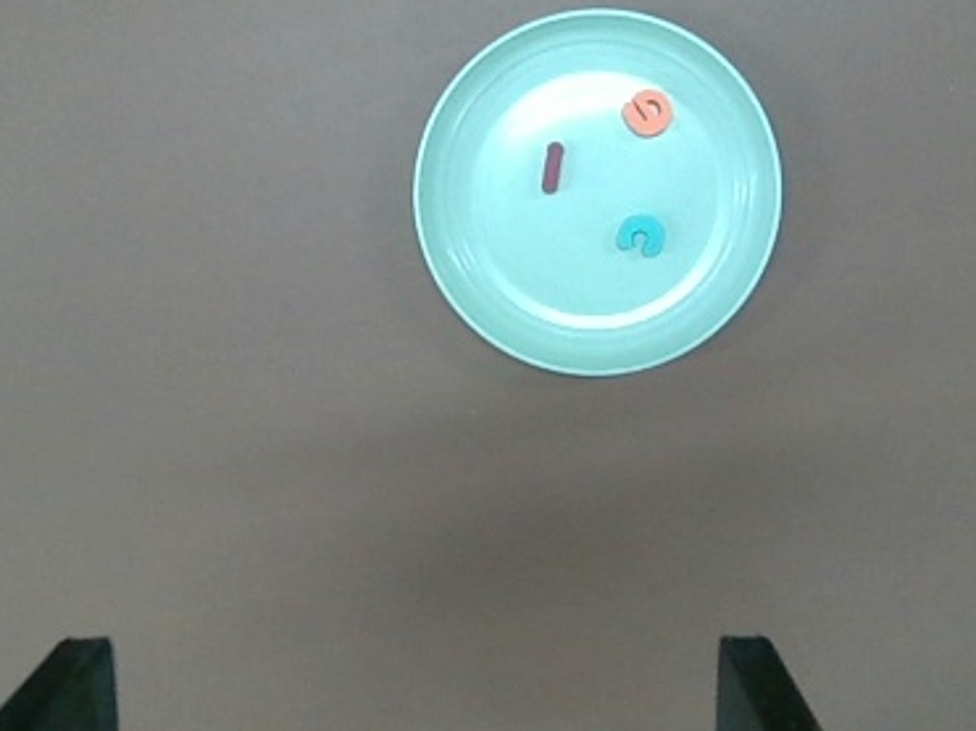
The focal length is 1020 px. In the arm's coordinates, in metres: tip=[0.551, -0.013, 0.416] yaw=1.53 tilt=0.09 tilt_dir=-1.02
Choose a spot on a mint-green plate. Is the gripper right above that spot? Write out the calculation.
Mint-green plate: at (561, 277)
Going straight down, the gripper lands at: (519, 284)
Offset right in the picture ≈ 0.023 m
Offset up in the picture ≈ 0.004 m
Picture right, in the arm's axes = (cos(yaw), sin(yaw)) = (cos(1.53), sin(1.53)) = (0.041, 0.999)
Picture up, in the arm's axes = (-sin(yaw), cos(yaw)) = (-0.999, 0.041)
Move = offset right * picture right + offset up * picture up = 0.023 * (0.041, 0.999) + 0.004 * (-0.999, 0.041) = (-0.003, 0.023) m
Target = tip + move = (0.551, -0.013) + (-0.003, 0.023) = (0.548, 0.010) m
Length of the move = sqrt((-0.003)^2 + 0.023^2) = 0.023 m
Lined up (within 0.02 m)? 0.023 >= 0.02, so no
